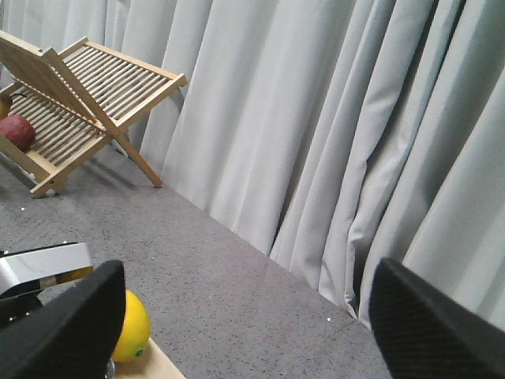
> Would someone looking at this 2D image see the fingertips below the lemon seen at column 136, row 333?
No.
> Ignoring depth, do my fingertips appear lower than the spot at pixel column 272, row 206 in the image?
Yes.
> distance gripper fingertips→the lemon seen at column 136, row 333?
Approximately 316mm.
